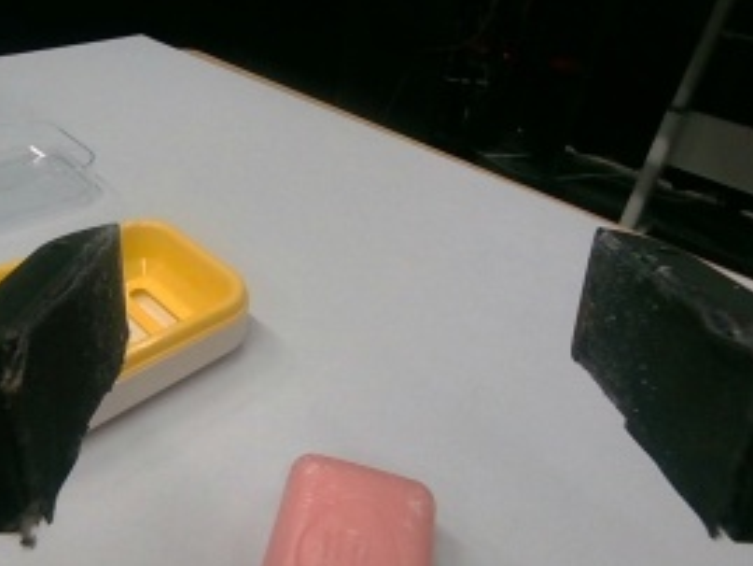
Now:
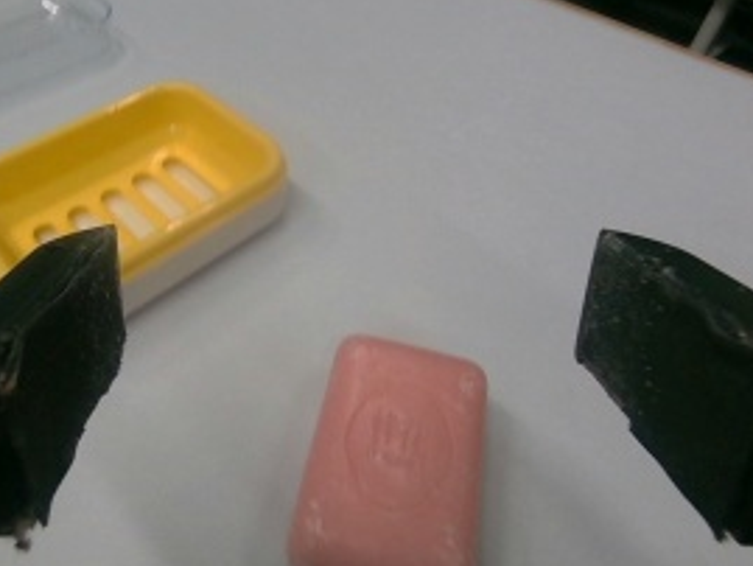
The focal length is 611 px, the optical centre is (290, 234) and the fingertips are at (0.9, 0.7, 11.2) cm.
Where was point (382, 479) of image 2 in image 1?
out of view
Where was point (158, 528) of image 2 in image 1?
out of view
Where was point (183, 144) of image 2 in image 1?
[151, 276]
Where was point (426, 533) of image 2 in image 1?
out of view
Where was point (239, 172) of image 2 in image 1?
[203, 302]
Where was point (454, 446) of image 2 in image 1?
[403, 562]
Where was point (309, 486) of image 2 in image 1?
out of view
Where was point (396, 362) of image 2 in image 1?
[347, 480]
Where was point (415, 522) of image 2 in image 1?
out of view
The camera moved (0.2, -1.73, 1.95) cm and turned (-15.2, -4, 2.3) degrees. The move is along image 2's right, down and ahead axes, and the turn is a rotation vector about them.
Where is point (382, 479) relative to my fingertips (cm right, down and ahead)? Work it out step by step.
In image 1: out of view, so can't triangulate
Depth by eye: about 17.9 cm
Right of the camera = (x - centre x) * depth / focal length = (382 - 290) * 17.9 / 611 = 2.7 cm
Down from the camera = (y - centre y) * depth / focal length = (479 - 234) * 17.9 / 611 = 7.2 cm
Offset = (right, down, depth) - fingertips = (2.7, 7.2, 17.9) - (0.9, 0.7, 11.2) = (1.8, 6.5, 6.7) cm
Would the fingertips close on that exact spot? no
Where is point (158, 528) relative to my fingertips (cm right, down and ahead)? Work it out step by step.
In image 1: out of view, so can't triangulate
Depth by eye: about 19.7 cm
Right of the camera = (x - centre x) * depth / focal length = (158 - 290) * 19.7 / 611 = -4.3 cm
Down from the camera = (y - centre y) * depth / focal length = (528 - 234) * 19.7 / 611 = 9.5 cm
Offset = (right, down, depth) - fingertips = (-4.3, 9.5, 19.7) - (0.9, 0.7, 11.2) = (-5.2, 8.8, 8.5) cm
Would the fingertips close on that exact spot? no
